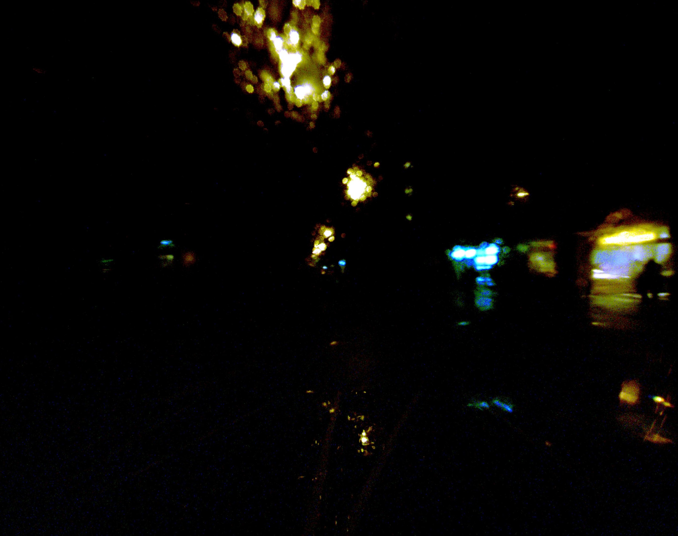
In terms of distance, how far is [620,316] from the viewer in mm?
7782

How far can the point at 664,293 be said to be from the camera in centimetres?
843

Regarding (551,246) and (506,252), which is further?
(506,252)

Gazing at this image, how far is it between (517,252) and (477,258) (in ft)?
10.5

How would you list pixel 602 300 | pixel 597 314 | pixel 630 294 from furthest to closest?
pixel 602 300 > pixel 630 294 > pixel 597 314

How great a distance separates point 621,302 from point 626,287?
3.04 m

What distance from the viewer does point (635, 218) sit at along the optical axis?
934 cm

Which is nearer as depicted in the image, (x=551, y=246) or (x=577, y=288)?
(x=577, y=288)

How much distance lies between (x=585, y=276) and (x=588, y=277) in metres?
0.21

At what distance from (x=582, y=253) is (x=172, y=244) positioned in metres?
22.9

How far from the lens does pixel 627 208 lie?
31.4 feet

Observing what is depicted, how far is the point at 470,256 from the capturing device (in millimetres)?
17896

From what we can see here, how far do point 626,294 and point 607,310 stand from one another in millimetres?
2732

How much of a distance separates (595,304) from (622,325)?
3.96m

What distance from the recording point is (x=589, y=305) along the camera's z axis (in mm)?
9655

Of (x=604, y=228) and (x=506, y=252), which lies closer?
(x=604, y=228)

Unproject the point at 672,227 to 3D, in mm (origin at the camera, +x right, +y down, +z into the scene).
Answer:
(11590, -1512, 8311)

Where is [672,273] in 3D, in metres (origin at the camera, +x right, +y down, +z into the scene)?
(11.62, 0.11, 8.32)

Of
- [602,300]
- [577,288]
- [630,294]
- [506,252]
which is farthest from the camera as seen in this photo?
[506,252]

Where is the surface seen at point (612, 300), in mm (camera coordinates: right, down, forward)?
(11913, 1291, 10436)

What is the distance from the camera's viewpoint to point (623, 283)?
37.7 feet

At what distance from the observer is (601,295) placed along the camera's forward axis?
10.9 m

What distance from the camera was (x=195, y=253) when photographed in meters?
16.1
